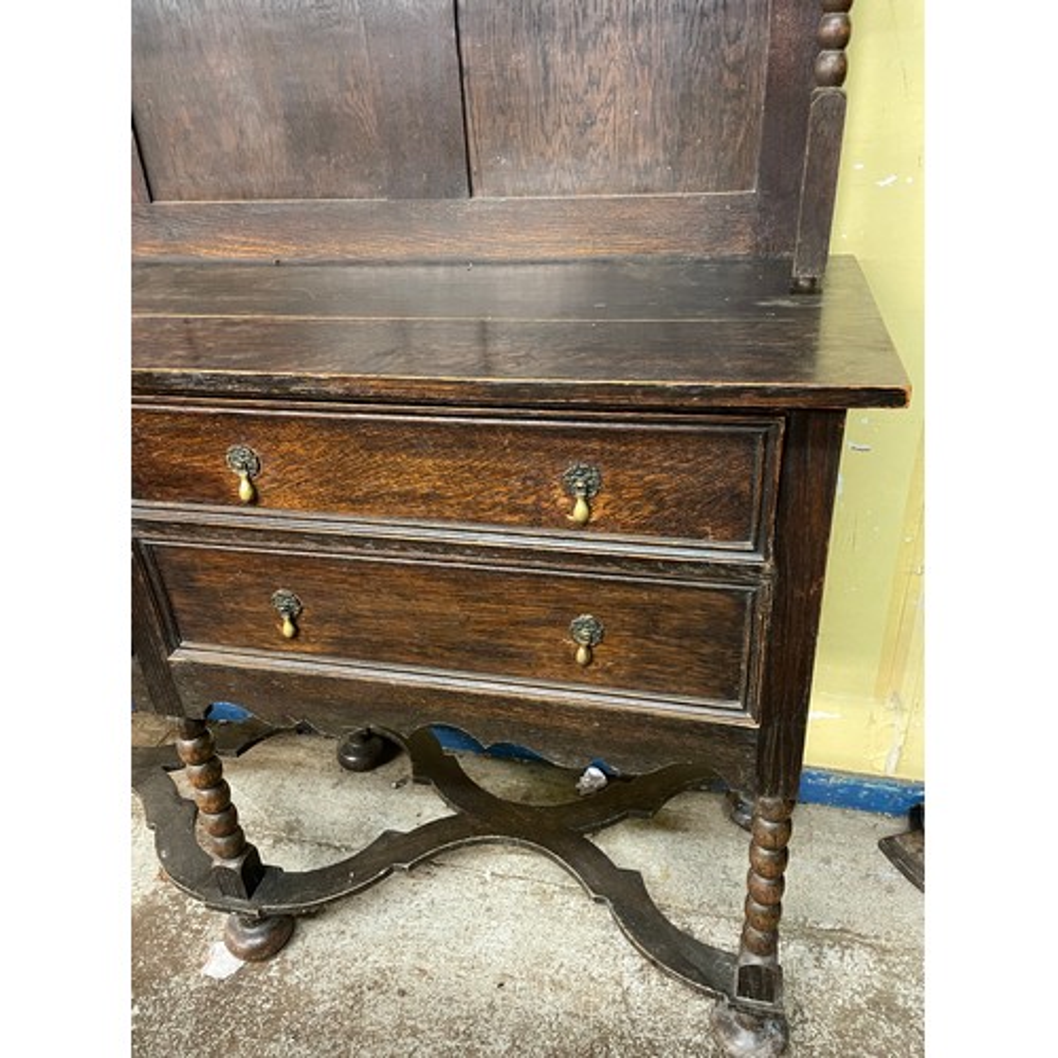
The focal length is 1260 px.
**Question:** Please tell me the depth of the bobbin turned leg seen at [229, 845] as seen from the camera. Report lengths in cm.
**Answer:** 180.5 centimetres

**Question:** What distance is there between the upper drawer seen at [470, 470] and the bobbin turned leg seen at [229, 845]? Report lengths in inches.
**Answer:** 30.3 inches

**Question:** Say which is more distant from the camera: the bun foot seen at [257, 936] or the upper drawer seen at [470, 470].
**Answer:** the bun foot

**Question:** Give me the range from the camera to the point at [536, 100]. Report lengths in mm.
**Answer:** 1688 millimetres

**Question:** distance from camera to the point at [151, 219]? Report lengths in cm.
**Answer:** 188.8 centimetres

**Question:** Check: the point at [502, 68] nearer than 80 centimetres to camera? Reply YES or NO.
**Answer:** NO

